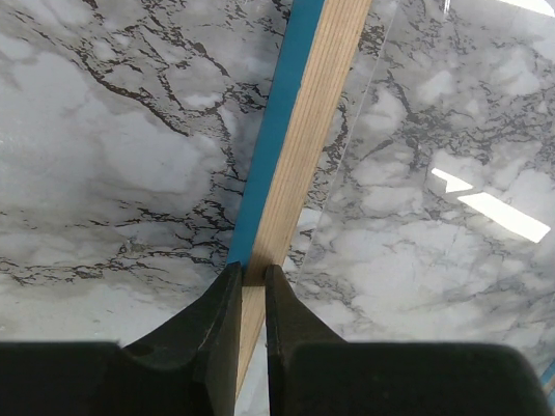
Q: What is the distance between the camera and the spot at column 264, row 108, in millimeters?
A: Its depth is about 139 mm.
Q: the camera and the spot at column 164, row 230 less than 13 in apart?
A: yes
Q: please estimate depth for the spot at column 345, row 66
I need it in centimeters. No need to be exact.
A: About 13 cm.
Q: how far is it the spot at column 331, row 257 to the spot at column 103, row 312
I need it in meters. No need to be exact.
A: I'd say 0.10 m.
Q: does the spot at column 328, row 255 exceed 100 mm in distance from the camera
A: yes
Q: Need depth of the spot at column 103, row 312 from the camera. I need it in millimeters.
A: 156 mm from the camera.
